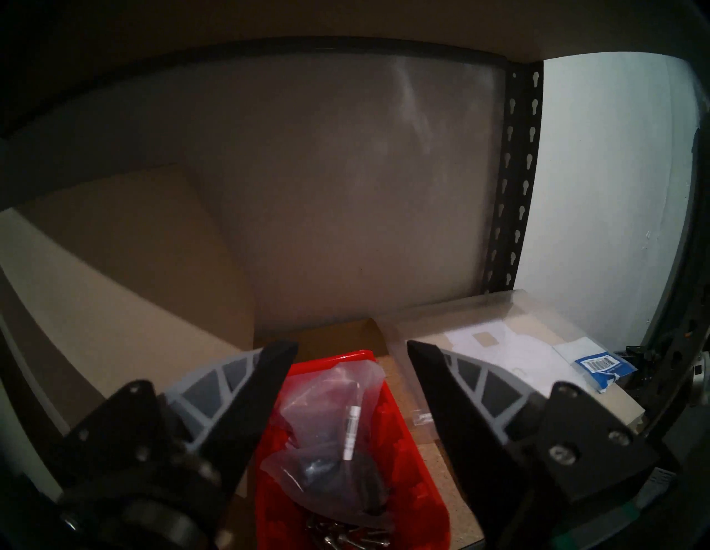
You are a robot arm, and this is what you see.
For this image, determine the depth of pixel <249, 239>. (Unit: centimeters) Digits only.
34.5
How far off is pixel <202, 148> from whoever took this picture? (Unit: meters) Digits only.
0.284
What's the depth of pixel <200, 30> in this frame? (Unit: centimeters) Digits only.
18.7
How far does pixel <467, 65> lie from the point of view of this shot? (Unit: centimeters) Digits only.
30.6
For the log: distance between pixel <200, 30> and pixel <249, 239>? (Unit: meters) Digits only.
0.231
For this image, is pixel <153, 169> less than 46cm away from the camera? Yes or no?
Yes.
